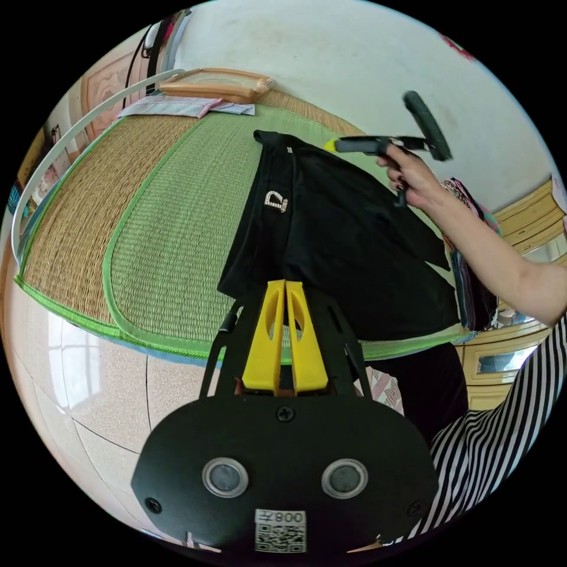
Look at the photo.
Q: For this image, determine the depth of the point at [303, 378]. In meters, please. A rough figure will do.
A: 0.06 meters
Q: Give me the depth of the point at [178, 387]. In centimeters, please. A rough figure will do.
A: 60 centimeters
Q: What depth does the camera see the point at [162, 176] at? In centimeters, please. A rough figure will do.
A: 20 centimeters
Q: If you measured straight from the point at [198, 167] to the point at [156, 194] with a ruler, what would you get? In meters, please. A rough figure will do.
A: 0.09 meters
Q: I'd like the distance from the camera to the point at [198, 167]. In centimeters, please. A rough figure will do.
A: 23 centimeters
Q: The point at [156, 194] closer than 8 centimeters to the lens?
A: no
